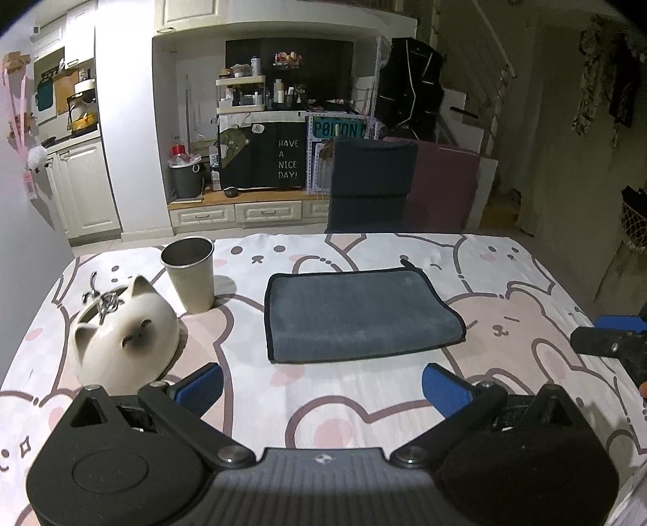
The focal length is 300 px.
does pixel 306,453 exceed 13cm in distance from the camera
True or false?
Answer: false
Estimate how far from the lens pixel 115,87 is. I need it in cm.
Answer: It's roughly 125.9cm from the lens.
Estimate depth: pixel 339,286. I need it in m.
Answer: About 0.521m from the camera.
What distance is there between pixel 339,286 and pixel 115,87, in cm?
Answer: They're about 204.9cm apart.
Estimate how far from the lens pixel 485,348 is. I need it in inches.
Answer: About 17.3in from the camera.
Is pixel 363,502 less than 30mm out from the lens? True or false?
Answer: false
